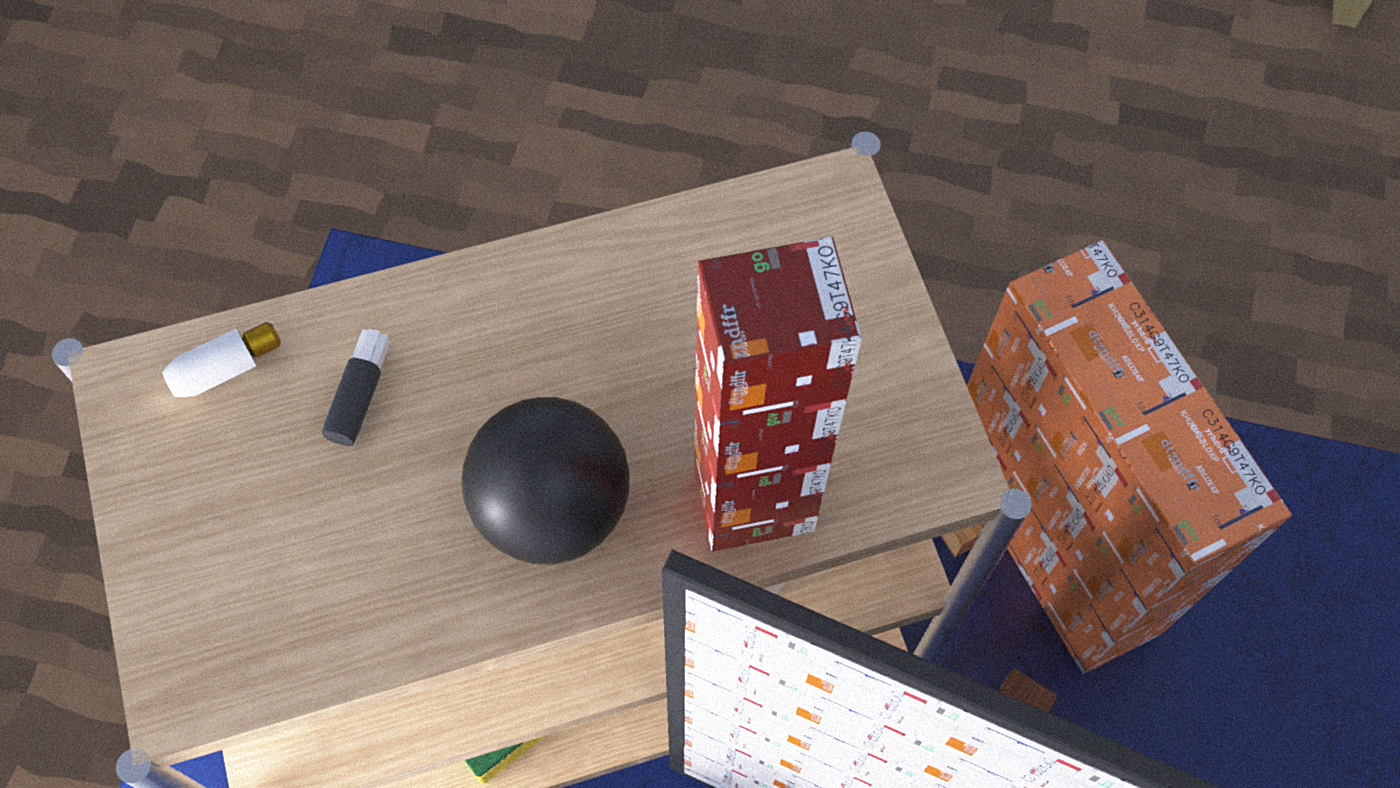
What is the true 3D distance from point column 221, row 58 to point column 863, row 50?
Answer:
0.914 m.
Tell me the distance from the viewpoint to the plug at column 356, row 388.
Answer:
0.648 m.
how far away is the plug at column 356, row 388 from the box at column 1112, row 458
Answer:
0.372 m.
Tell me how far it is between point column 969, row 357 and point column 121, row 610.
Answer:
1.505 m.
